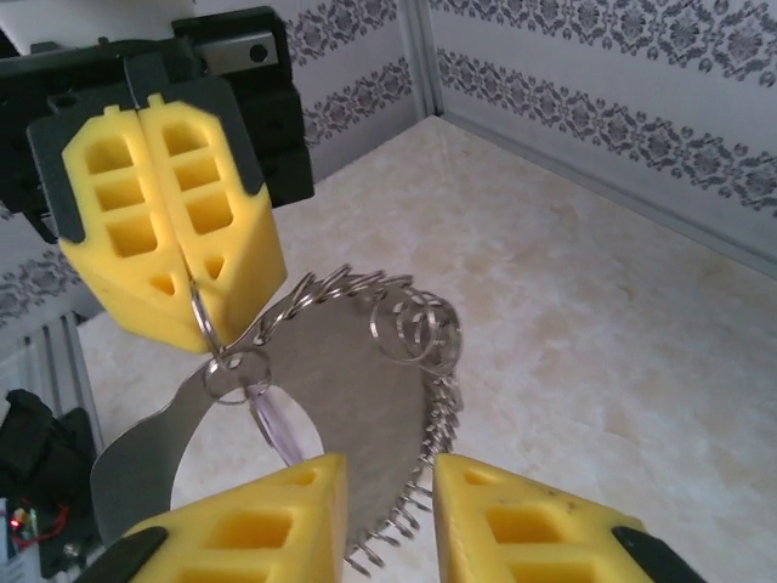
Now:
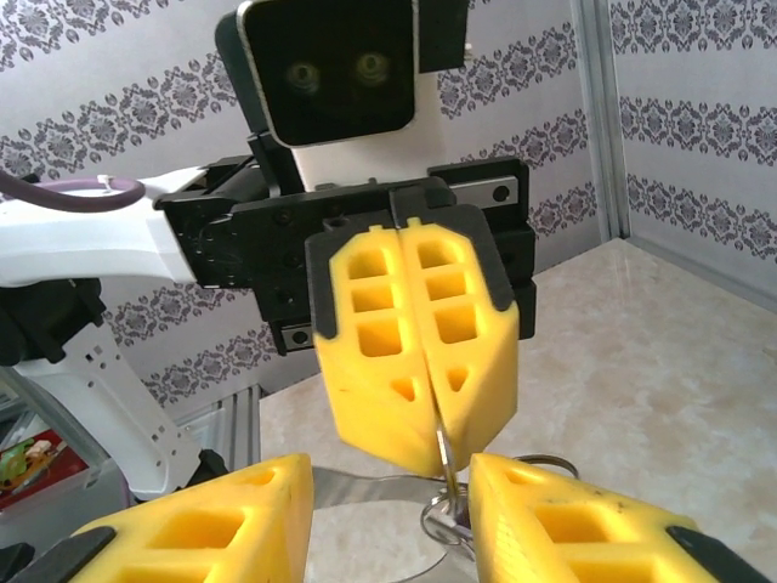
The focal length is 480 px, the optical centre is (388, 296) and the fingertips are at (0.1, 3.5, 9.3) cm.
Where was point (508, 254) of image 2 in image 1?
[275, 121]
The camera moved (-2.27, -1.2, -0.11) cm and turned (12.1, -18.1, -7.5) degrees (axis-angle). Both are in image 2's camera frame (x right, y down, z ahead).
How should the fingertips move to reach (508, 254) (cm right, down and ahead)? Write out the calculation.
Match in image 1: (275, 121)
Lens distortion: small
Without the rotation = (275, 121) rotated by (-12.1, 18.1, 7.5) degrees = (446, 229)
Shift in x = 446 − 508 = -62 px
Pixels from centre = 446 − 388 = 58 px
Depth = (focal length × move right − pixels from centre × move ahead) / shift = (480 × (-2.27) − 58 × (-0.11)) / (-62) = (-1089.6 − (-6.38)) / (-62) = -1083.22 / (-62) = 17.5 cm
Right of the camera = (x − centre x) × depth / focal length = (508 − 388) × 17.5 / 480 = 4.4 cm
Down from the camera = (y − centre y) × depth / focal length = (254 − 296) × 17.5 / 480 = -1.5 cm
Offset = (right, down, depth) − fingertips = (4.4, -1.5, 17.5) − (0.1, 3.5, 9.3) = (4.3, -5.0, 8.2) cm
Between the fingers? no
